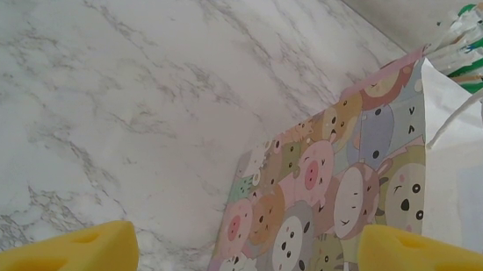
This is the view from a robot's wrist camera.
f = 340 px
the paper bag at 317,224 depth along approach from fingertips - 129 millimetres
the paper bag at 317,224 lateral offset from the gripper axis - right: 52 millimetres
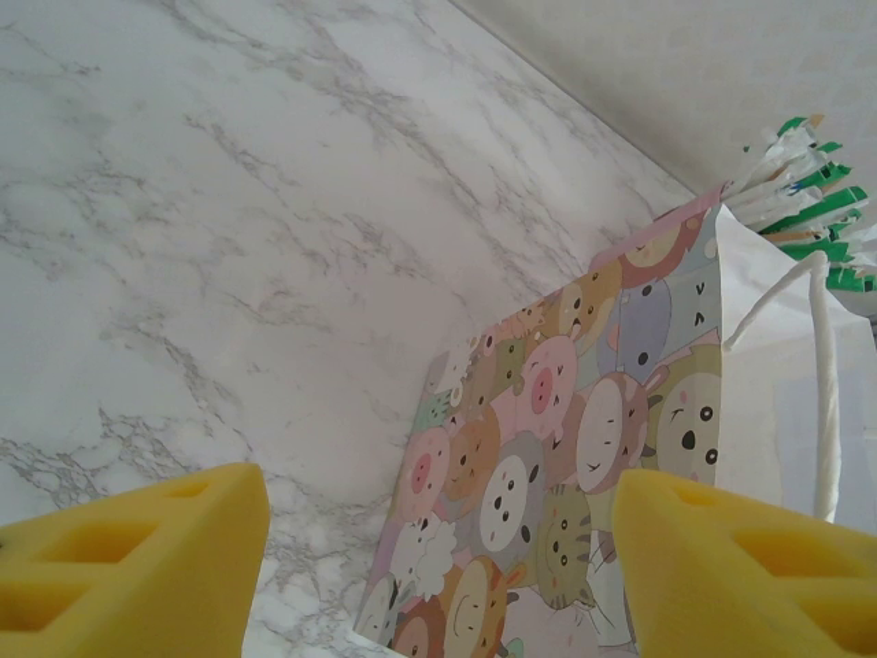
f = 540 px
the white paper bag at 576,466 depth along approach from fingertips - 114 millimetres
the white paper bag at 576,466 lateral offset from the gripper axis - right: 61 millimetres
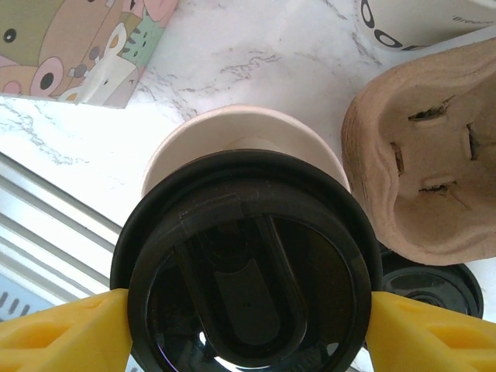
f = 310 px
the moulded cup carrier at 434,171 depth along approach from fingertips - 105 millimetres
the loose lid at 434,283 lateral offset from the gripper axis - right: 116 millimetres
